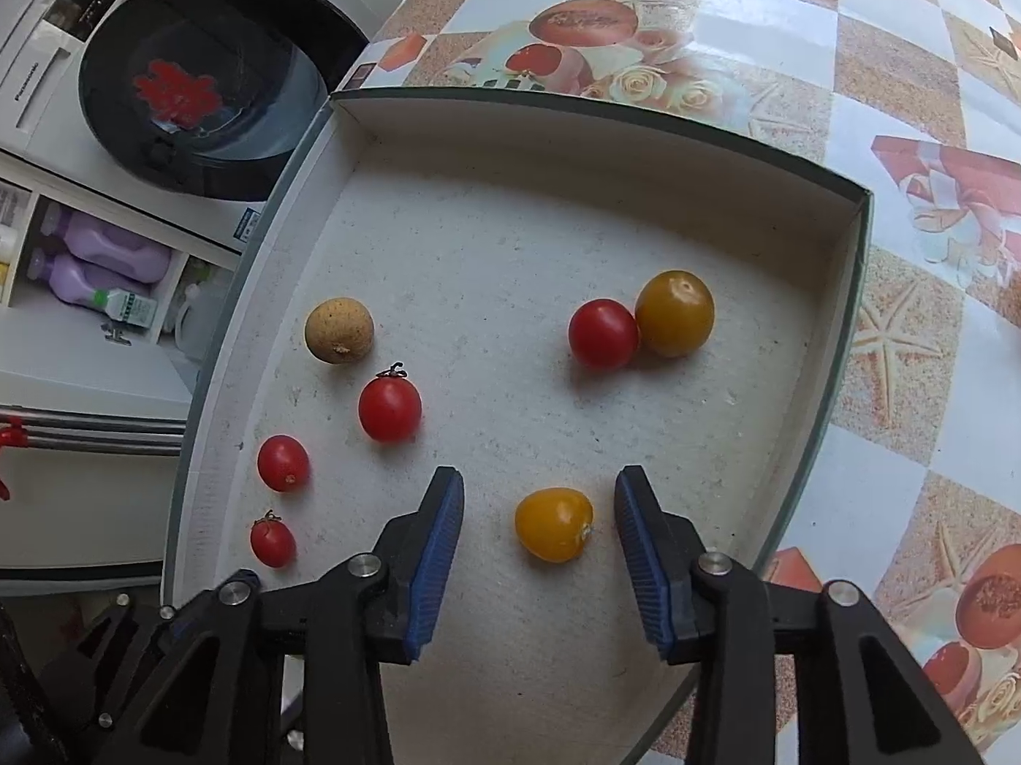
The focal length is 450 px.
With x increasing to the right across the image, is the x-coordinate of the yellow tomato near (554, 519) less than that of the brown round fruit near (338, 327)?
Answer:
no
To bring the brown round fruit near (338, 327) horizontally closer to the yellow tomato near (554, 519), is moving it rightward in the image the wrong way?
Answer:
no
